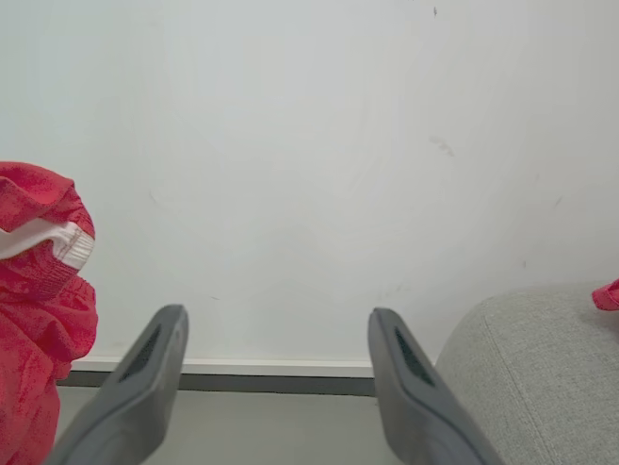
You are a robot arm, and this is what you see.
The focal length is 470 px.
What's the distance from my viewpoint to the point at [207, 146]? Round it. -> The point at [207, 146] sits about 67cm away.
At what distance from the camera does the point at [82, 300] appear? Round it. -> The camera is 29cm from the point at [82, 300].
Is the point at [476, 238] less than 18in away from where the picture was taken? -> Nope
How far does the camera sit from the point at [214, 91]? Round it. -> 65cm from the camera.
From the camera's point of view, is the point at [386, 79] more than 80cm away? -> Nope
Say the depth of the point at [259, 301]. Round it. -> Around 75cm.
